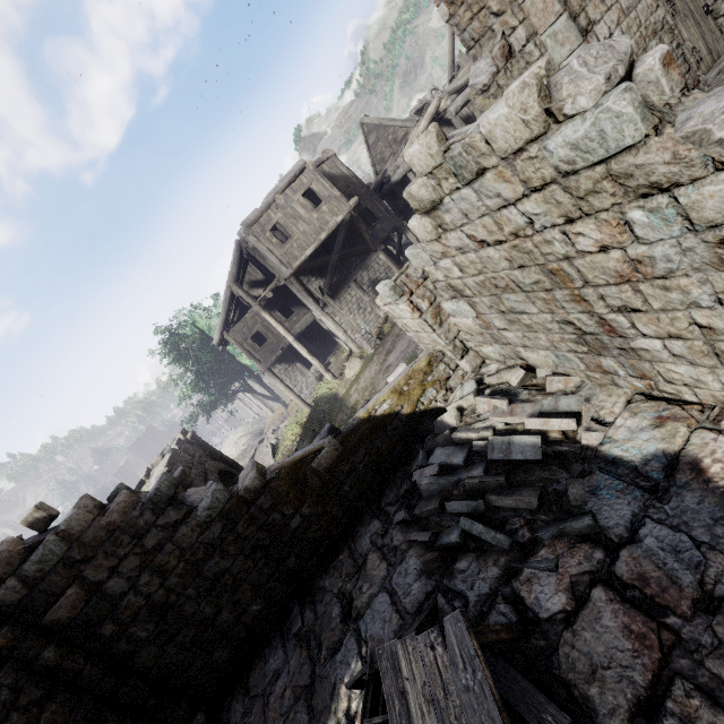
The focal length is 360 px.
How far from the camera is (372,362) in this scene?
17.7m

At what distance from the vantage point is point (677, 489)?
3.83 meters

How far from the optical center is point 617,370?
4.83m

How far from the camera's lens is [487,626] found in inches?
144

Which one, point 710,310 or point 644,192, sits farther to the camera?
point 710,310

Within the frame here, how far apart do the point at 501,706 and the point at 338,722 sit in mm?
3136

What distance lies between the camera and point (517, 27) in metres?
7.15

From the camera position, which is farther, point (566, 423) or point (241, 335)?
point (241, 335)

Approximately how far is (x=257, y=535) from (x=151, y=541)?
5.92ft

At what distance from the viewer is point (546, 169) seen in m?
3.17

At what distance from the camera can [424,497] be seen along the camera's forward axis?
6.13 meters

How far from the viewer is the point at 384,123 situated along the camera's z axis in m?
22.4

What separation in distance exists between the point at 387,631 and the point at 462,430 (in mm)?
3196

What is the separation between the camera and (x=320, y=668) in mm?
5754

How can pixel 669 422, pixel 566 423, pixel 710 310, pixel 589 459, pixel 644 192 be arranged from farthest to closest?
pixel 566 423, pixel 589 459, pixel 669 422, pixel 710 310, pixel 644 192

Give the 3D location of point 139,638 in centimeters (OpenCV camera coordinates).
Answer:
(-399, 497, 650)

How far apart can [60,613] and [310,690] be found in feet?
14.4

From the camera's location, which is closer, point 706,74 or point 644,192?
point 644,192

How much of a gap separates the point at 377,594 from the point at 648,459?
440 centimetres

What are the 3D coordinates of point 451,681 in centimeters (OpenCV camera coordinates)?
(83, 295, 335)

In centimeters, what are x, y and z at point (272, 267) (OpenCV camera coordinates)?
(-488, -513, 1966)

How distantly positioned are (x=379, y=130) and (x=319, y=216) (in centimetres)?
995

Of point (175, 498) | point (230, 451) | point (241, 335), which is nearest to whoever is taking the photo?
point (175, 498)
